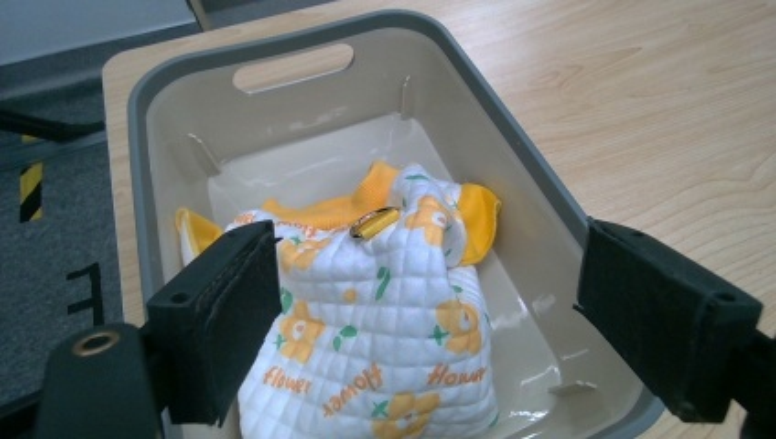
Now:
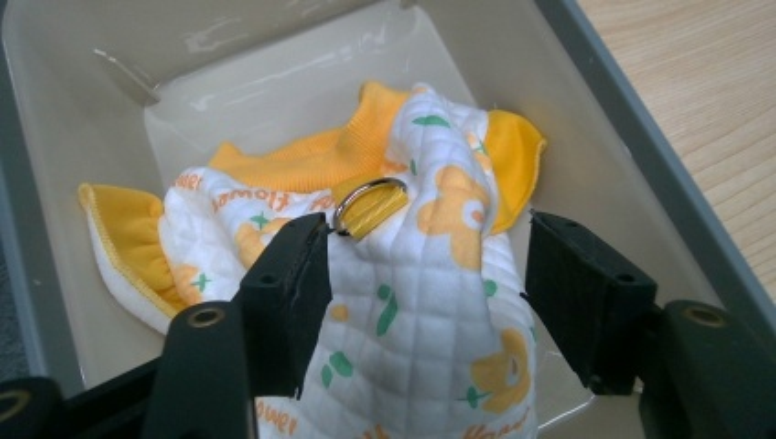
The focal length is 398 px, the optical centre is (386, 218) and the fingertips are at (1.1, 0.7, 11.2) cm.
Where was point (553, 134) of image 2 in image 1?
[508, 201]
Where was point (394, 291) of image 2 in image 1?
[388, 268]
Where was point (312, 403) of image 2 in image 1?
[325, 363]
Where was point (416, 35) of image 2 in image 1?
[412, 137]
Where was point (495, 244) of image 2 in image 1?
[465, 271]
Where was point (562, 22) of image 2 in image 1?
[500, 121]
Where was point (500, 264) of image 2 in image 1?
[467, 281]
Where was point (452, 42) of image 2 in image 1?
[437, 141]
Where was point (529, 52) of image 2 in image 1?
[484, 141]
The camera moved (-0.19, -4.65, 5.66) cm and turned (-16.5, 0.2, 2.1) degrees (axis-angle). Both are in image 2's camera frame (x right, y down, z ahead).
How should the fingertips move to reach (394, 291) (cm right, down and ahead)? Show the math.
Same point in image 1: (388, 268)
Lens distortion: small
With the camera's turn undone = (388, 268) rotated by (16.5, -0.2, -2.1) degrees = (386, 152)
Disparity in y = 152 - 291 = -139 px
Pixels from centre = 152 - 218 = -66 px
Depth = (focal length × move down - pixels from centre × move ahead) / disparity = (398 × (-4.65) - (-66) × 5.66) / (-139) = (-1850.7 - (-373.56)) / (-139) = -1477.14 / (-139) = 10.6 cm
Right of the camera = (x - centre x) × depth / focal length = (394 - 386) × 10.6 / 398 = 0.2 cm
Down from the camera = (y - centre y) × depth / focal length = (291 - 218) × 10.6 / 398 = 1.9 cm
Offset = (right, down, depth) - fingertips = (0.2, 1.9, 10.6) - (1.1, 0.7, 11.2) = (-0.9, 1.2, -0.6) cm
Is that point where the fingertips would close? maybe
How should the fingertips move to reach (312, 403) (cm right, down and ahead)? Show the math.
Same point in image 1: (325, 363)
Lens distortion: small
With the camera's turn undone = (325, 363) rotated by (16.5, -0.2, -2.1) degrees = (330, 245)
Disparity in y = 245 - 403 = -158 px
Pixels from centre = 245 - 218 = 27 px
Depth = (focal length × move down - pixels from centre × move ahead) / disparity = (398 × (-4.65) - 27 × 5.66) / (-158) = (-1850.7 - 152.82) / (-158) = -2003.52 / (-158) = 12.7 cm
Right of the camera = (x - centre x) × depth / focal length = (312 - 386) × 12.7 / 398 = -2.4 cm
Down from the camera = (y - centre y) × depth / focal length = (403 - 218) × 12.7 / 398 = 5.9 cm
Offset = (right, down, depth) - fingertips = (-2.4, 5.9, 12.7) - (1.1, 0.7, 11.2) = (-3.5, 5.2, 1.5) cm
Is that point where the fingertips would close? no
